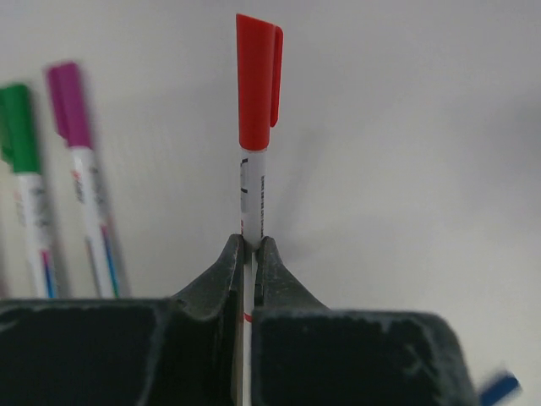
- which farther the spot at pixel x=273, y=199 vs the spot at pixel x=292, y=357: the spot at pixel x=273, y=199
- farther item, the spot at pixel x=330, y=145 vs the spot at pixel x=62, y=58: the spot at pixel x=330, y=145
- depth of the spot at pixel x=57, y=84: 0.15 m
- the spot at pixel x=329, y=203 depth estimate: 0.20 m
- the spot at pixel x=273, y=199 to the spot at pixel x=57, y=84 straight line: 0.12 m
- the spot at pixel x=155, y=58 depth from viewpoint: 0.17 m
